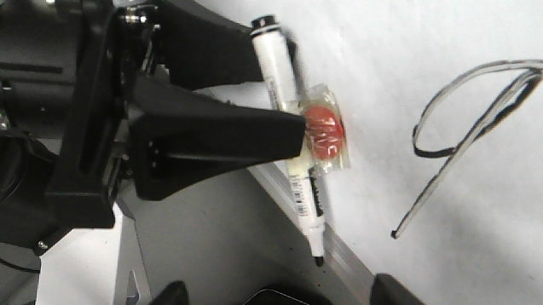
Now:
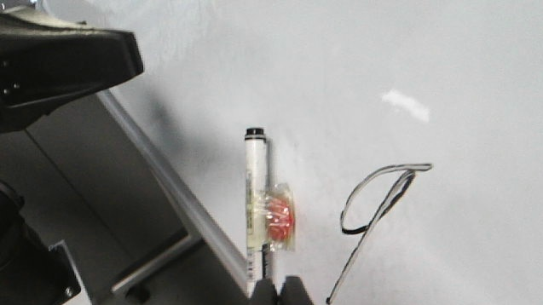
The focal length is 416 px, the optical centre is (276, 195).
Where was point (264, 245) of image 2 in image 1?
[310, 170]
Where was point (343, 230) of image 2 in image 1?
[417, 151]
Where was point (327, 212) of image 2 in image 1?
[393, 125]
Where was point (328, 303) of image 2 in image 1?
[394, 237]
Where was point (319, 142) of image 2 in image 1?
[380, 22]
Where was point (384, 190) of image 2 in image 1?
[484, 99]
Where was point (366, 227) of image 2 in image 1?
[454, 150]
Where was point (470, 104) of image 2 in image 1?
out of view
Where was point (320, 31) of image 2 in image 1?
out of view
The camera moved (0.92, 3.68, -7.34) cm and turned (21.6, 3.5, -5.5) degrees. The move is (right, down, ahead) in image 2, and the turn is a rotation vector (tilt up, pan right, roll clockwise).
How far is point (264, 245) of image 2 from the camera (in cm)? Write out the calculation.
In image 1: (310, 170)
Lens distortion: small
With the camera's turn undone = (310, 170) rotated by (-21.6, -3.5, 5.5) degrees = (280, 333)
Disparity in y = 333 - 245 = 88 px
Pixels from centre = 333 - 195 = 138 px
Depth = (focal length * move down - pixels from centre * move ahead) / disparity = (416 * 3.68 - 138 * (-7.34)) / 88 = (1530.88 - (-1012.92)) / 88 = 2543.8 / 88 = 28.9 cm
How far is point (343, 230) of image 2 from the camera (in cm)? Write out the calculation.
In image 1: (417, 151)
Lens distortion: small
With the camera's turn undone = (417, 151) rotated by (-21.6, -3.5, 5.5) degrees = (390, 323)
Disparity in y = 323 - 230 = 93 px
Pixels from centre = 323 - 195 = 128 px
Depth = (focal length * move down - pixels from centre * move ahead) / disparity = (416 * 3.68 - 128 * (-7.34)) / 93 = (1530.88 - (-939.52)) / 93 = 2470.4 / 93 = 26.6 cm
